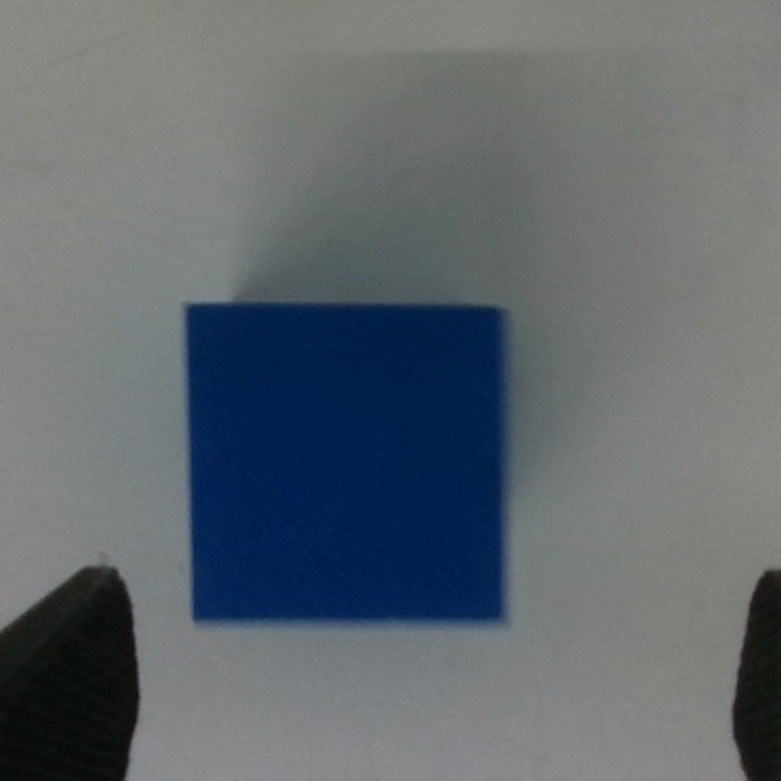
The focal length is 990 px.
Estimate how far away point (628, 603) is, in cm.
21.3
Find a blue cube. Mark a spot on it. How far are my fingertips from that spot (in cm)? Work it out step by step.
Where the fingertips would meet: pixel (436, 648), depth ≈ 11.9 cm
Blue cube: pixel (344, 392), depth ≈ 15.1 cm
Ahead = object depth − fingertip depth = 15.1 − 11.9 = 3.2 cm
Right of the fingertips ≈ -1.2 cm
Down from the fingertips ≈ -3.0 cm
Straight-line distance = √(ahead² + right² + down²) = √(3.2² + (-1.2)² + (-3.0)²) = 4.5 cm
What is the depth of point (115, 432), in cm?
20.9
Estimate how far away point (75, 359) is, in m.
0.207
